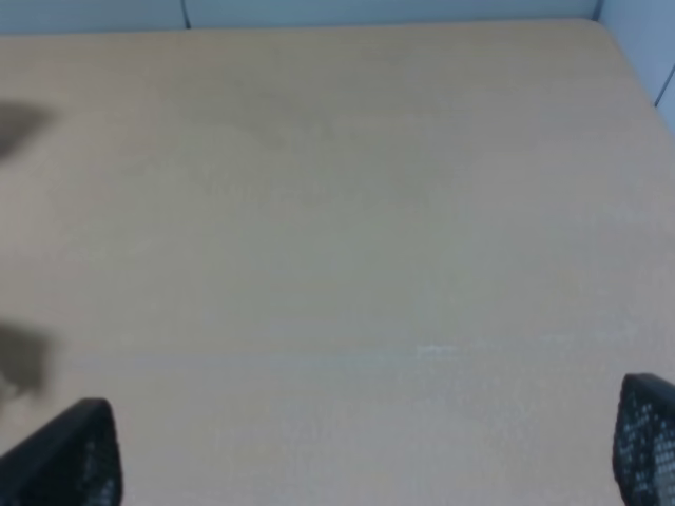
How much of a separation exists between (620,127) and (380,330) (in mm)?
309

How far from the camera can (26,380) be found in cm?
40.2

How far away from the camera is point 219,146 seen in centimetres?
54.4

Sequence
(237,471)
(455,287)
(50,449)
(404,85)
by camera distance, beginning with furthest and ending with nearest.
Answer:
(404,85)
(455,287)
(237,471)
(50,449)

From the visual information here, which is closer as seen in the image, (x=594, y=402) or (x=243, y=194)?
(x=594, y=402)

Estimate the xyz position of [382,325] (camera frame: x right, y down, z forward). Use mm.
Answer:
(29, 48, 433)

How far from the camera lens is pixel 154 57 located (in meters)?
0.623

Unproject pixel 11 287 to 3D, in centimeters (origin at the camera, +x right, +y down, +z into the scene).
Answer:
(-22.6, 2.3, 44.6)

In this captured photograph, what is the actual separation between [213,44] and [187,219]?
0.235 m

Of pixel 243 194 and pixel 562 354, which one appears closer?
pixel 562 354

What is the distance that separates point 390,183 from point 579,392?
0.703ft

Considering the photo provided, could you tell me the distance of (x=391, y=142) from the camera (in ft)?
1.812

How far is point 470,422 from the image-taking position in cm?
39.0

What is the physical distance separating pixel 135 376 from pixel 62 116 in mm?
276

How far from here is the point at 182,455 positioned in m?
0.374

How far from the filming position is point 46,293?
0.443 meters

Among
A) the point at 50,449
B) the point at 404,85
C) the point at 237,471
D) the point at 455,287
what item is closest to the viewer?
the point at 50,449

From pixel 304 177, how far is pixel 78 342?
211 millimetres

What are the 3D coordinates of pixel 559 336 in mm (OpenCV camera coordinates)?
(146, 55, 429)

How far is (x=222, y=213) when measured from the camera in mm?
495

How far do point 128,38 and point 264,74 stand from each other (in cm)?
14.7

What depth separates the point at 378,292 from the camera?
45.0 cm

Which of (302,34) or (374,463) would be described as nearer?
(374,463)
